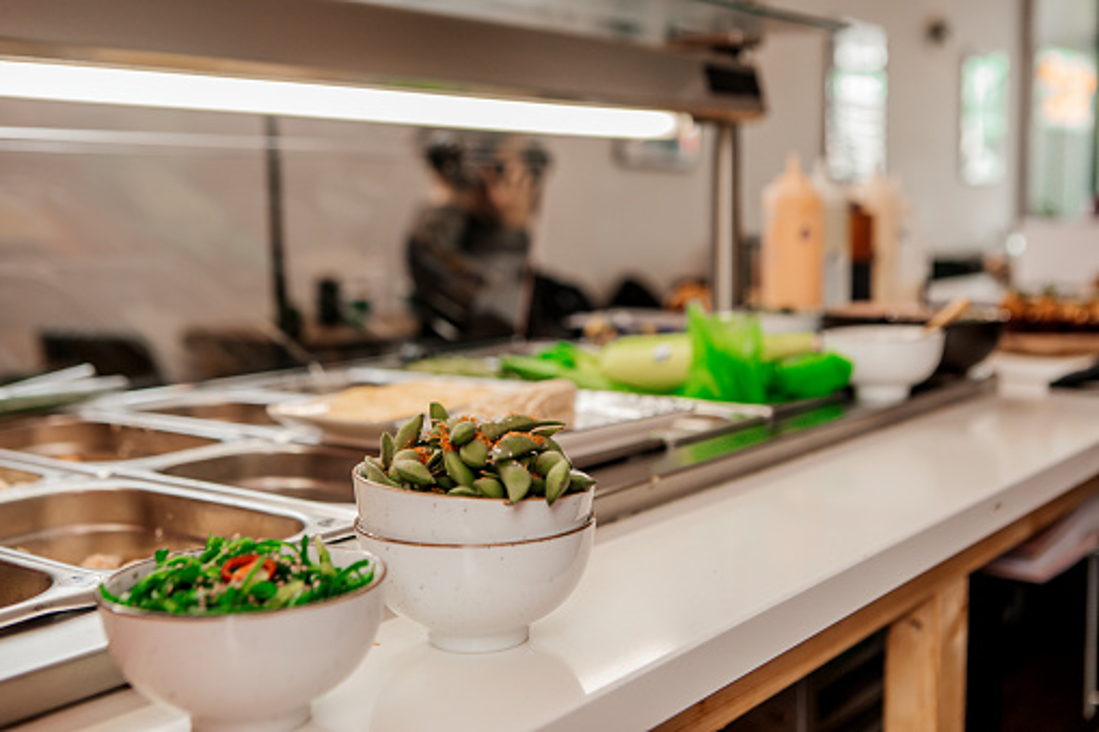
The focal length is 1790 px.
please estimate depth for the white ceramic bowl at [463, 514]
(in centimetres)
108.3 cm
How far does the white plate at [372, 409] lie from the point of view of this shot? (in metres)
1.532 m
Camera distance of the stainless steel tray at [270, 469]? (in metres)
1.511 m
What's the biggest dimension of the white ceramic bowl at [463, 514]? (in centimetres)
14.1 cm
